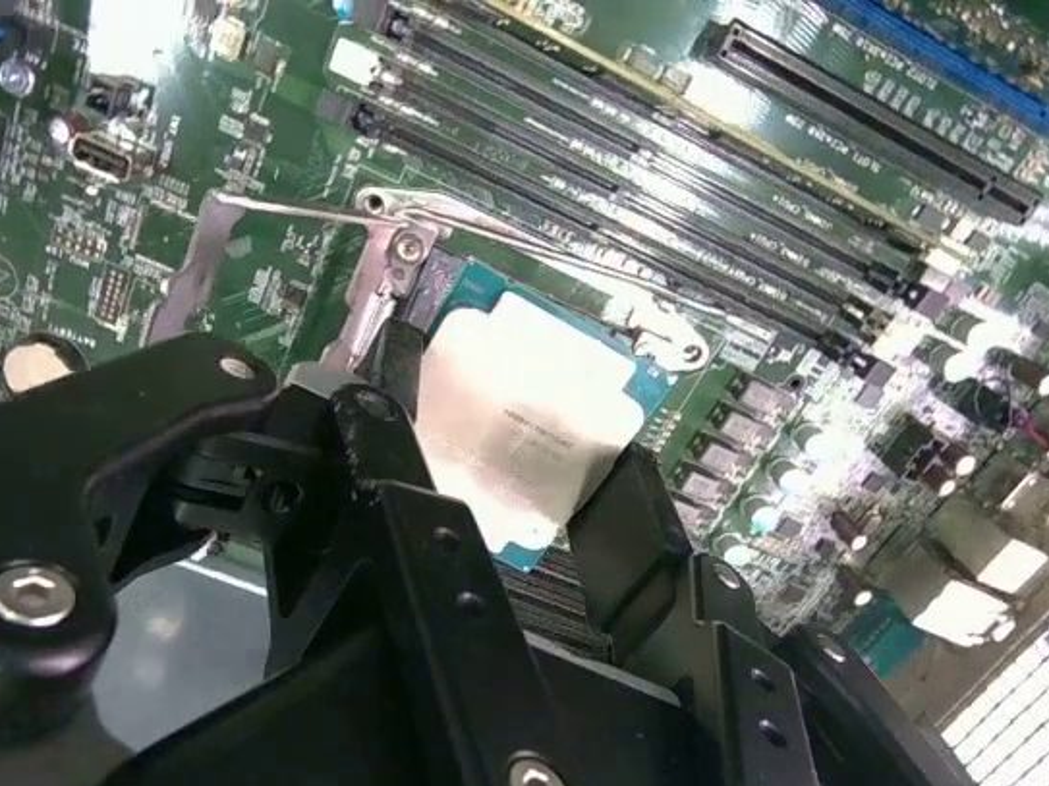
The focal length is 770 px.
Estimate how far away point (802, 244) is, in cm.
19.6
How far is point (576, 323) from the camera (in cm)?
13.7
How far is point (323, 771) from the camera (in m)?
0.064
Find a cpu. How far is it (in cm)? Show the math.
Pixel: (522, 435)
Edge pixels: (427, 345), (602, 478)
Apparent size = √((602 - 427)² + (478 - 345)²) = 220 px
Actual size ≈ 4.3 cm
Distance from the camera = focal length × actual size / apparent size = 770 × 4.3 / 220 = 15.1 cm
